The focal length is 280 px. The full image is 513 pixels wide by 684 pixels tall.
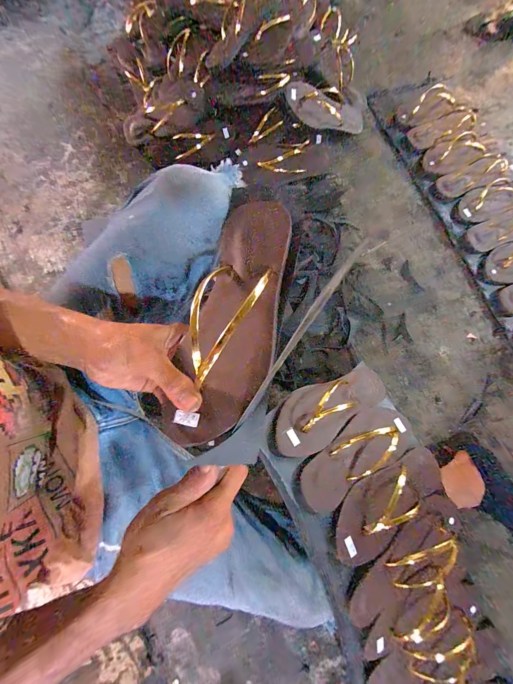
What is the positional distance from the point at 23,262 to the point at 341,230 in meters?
0.833

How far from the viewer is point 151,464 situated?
409 millimetres

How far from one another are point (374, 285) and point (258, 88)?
604mm

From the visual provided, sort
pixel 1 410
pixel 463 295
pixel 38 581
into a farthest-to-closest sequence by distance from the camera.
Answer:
pixel 463 295
pixel 38 581
pixel 1 410

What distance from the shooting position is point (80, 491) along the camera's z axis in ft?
1.096

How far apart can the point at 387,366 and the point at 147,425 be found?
527 millimetres

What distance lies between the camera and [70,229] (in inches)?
29.83

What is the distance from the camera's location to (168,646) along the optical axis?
52.1cm

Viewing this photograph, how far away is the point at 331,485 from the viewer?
0.423 m

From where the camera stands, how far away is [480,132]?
2.589 feet

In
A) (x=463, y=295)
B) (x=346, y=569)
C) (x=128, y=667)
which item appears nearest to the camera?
(x=346, y=569)

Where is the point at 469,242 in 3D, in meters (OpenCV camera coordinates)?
(0.546, -0.254, 0.716)

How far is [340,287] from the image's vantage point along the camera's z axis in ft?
2.280

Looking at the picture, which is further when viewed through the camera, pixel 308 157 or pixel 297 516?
pixel 308 157

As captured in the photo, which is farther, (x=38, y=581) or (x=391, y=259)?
(x=391, y=259)

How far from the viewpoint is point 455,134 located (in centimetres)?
78.4

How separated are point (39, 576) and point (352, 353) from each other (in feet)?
2.031

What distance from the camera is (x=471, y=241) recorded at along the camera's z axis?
71.5 centimetres

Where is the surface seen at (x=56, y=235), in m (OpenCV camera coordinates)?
(-0.539, -0.288, 0.753)

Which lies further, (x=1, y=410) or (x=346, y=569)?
(x=346, y=569)

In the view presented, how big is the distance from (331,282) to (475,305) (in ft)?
1.144

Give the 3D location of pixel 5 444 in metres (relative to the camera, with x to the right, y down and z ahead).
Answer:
(-0.202, 0.082, 0.225)

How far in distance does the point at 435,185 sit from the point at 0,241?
1169mm
